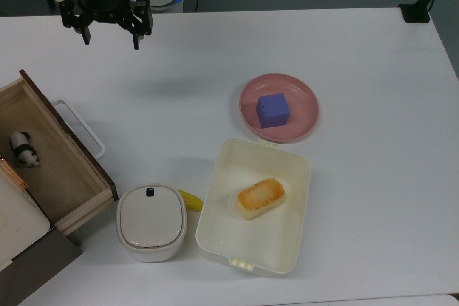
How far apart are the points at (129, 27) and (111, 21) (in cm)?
3.1
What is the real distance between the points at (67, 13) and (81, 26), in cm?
3.2
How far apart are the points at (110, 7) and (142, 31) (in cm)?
8.9
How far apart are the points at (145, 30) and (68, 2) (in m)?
0.128
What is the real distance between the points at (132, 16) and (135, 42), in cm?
4.6
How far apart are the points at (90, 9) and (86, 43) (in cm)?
12.1
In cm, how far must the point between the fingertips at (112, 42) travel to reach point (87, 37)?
4.4
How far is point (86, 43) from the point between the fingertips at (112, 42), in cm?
4.6
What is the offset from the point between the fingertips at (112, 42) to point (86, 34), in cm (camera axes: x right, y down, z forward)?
-4.2, -0.7, -2.1
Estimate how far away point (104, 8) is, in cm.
56.1
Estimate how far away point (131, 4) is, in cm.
59.6
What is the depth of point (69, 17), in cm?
62.2
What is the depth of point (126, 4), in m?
0.588
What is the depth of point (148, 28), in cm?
62.9
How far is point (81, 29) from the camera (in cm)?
64.3
